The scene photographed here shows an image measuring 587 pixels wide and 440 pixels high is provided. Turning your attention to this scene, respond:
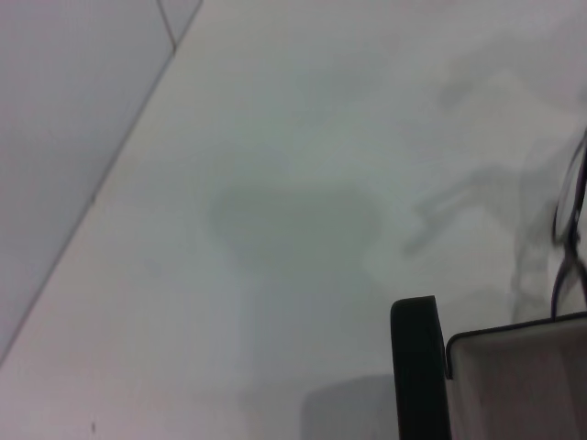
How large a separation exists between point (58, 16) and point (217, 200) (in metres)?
0.13

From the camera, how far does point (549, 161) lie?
33.8cm

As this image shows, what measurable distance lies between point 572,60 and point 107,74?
0.995 feet

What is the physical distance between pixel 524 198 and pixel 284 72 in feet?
0.60

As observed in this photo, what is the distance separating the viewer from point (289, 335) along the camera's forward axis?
0.30 meters

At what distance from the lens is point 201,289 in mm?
322

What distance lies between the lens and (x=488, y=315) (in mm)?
296

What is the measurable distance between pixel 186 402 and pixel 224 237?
97 millimetres

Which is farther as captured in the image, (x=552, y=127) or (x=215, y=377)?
(x=552, y=127)

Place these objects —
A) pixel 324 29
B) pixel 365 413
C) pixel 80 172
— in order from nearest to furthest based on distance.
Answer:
1. pixel 365 413
2. pixel 80 172
3. pixel 324 29

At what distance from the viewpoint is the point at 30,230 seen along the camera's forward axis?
318 mm

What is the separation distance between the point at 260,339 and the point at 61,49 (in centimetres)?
19.2

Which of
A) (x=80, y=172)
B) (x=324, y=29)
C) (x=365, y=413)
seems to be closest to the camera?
(x=365, y=413)

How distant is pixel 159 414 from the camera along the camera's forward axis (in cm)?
28.9

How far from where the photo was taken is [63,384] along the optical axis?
0.30 m

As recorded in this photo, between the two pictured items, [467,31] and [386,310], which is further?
[467,31]

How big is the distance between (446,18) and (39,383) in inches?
14.03

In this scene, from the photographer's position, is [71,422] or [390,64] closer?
[71,422]

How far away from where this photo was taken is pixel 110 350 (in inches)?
12.20

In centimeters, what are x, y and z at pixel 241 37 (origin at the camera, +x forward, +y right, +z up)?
(42.1, -3.4, 14.0)

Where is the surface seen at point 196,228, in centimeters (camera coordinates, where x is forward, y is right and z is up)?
(34.3, -5.6, -0.4)

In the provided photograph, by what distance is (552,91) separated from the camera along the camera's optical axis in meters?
0.36

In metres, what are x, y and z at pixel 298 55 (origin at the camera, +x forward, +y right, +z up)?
(0.406, 0.008, 0.121)
